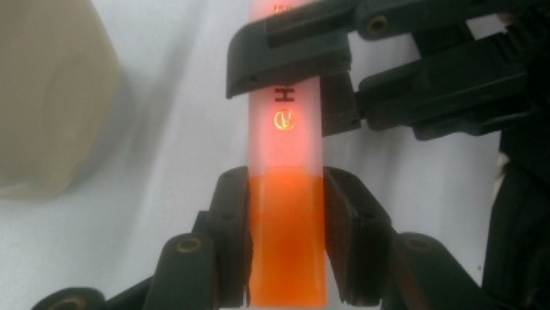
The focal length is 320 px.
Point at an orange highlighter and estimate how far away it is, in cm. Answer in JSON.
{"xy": [288, 281], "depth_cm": 7.8}
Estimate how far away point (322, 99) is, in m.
0.121
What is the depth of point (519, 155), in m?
0.270
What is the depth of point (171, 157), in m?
0.157
